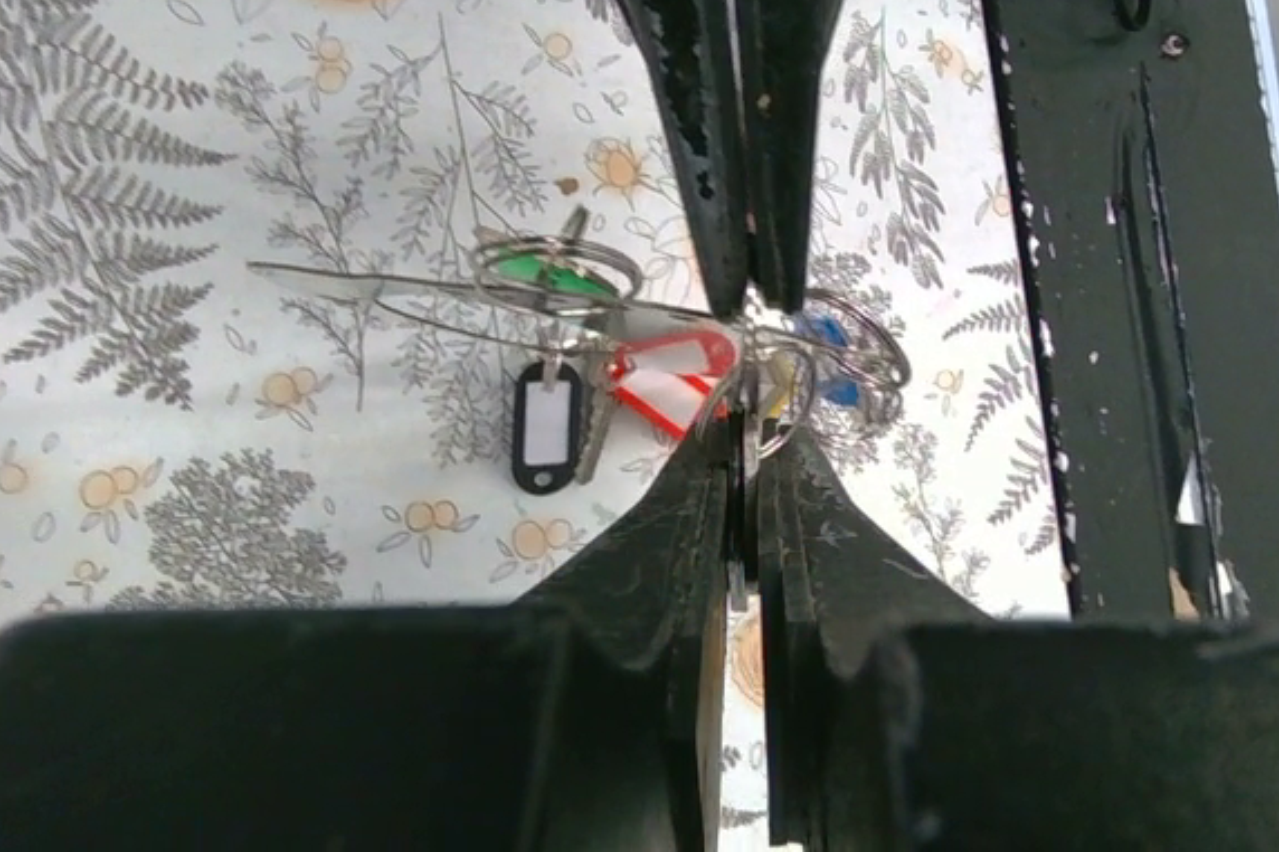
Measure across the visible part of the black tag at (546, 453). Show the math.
Real size ~ 3.8 cm
Opposite edges: (545, 493), (550, 382)
Apparent size = sqrt((550 - 545)**2 + (493 - 382)**2) = 111 px
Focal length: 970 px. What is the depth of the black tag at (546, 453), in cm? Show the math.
Distance = focal length * real size / apparent size = 970 * 3.8 / 111 = 33.2 cm
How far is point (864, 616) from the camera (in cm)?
7.5
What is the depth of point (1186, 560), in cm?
38.3
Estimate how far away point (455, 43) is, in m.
0.335
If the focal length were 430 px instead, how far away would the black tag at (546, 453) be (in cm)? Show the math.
Distance = focal length * real size / apparent size = 430 * 3.8 / 111 = 14.7 cm
